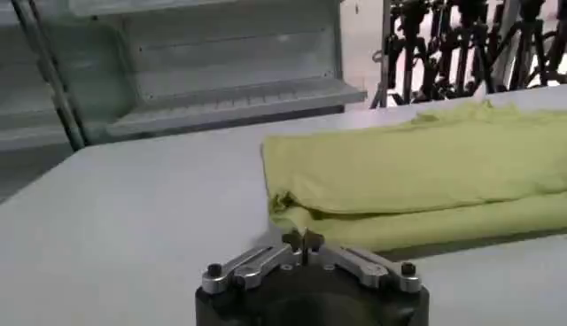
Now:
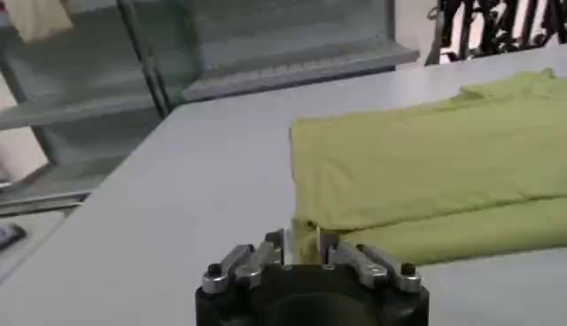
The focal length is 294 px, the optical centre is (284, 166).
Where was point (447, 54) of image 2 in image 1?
[393, 95]
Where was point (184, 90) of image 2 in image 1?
[110, 125]
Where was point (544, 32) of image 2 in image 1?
[473, 80]
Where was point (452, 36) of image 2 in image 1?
[396, 78]
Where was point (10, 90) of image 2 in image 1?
out of view
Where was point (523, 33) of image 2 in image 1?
[457, 79]
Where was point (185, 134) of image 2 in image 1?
[74, 189]
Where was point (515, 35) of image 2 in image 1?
[451, 81]
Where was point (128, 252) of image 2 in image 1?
out of view
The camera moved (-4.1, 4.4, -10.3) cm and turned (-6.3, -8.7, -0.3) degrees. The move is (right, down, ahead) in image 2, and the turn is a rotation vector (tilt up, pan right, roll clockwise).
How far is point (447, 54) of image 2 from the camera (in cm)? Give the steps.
Same point in image 1: (393, 95)
Lens distortion: small
Without the rotation = (393, 95) rotated by (6.3, 8.7, 0.3) degrees = (453, 54)
Shift in x = 453 − 447 = 6 px, too small to triangulate
Depth by eye ≈ 129.8 cm
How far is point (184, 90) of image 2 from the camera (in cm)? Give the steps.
Same point in image 1: (110, 125)
Lens distortion: small
Without the rotation = (110, 125) rotated by (6.3, 8.7, 0.3) degrees = (163, 95)
Shift in x = 163 − 184 = -21 px
Pixels from centre = 163 − 284 = -121 px
Depth = (focal length × move right − pixels from centre × move ahead) ÷ shift = (294 × (-4.1) − (-121) × (-10.3)) ÷ (-21) = (-1205.4 − 1246.3) ÷ (-21) = -2451.7 ÷ (-21) = 116.7 cm
